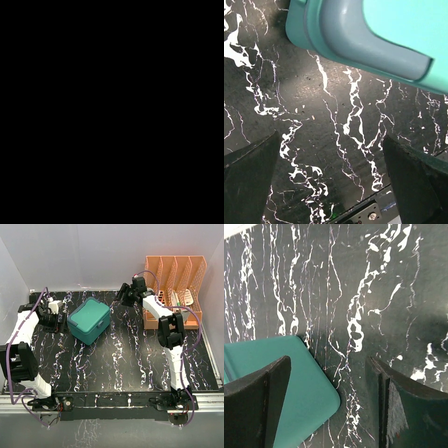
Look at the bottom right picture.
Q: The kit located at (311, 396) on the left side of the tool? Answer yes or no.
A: yes
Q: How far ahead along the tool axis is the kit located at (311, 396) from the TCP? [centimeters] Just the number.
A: 1.2
